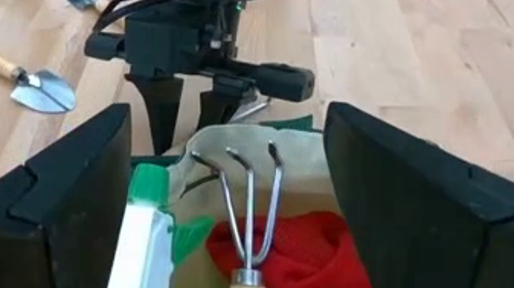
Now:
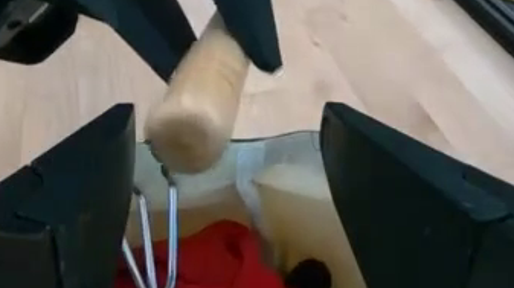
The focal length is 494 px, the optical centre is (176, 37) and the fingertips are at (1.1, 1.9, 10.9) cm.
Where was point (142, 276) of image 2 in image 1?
[241, 241]
